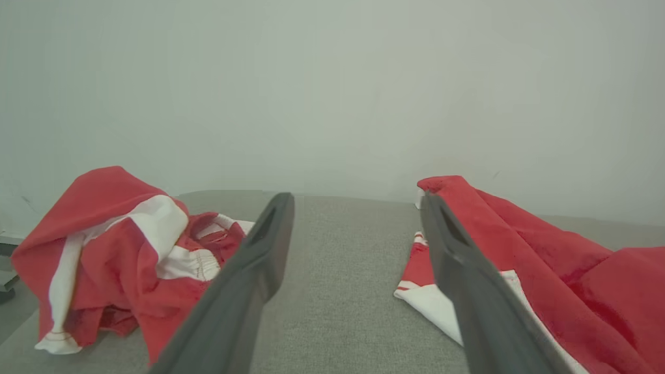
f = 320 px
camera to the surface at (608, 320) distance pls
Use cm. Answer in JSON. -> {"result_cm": 26.0}
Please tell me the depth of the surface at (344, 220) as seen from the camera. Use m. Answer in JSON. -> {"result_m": 0.420}
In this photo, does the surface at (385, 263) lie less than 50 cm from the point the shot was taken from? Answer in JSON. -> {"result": true}
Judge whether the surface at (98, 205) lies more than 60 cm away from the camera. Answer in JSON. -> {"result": false}
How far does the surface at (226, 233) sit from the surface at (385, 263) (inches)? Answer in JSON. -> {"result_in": 6.6}
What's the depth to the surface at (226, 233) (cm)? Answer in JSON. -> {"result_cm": 30.7}
